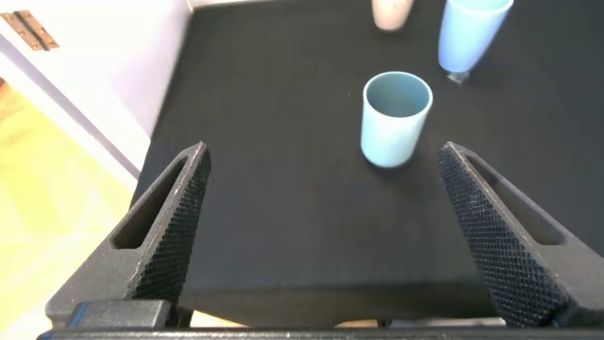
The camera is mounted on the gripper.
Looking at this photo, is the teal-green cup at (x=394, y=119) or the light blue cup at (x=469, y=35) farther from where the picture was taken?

light blue cup

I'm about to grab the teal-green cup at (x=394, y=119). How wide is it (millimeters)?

65

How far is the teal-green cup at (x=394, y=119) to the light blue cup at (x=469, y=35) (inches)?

7.9

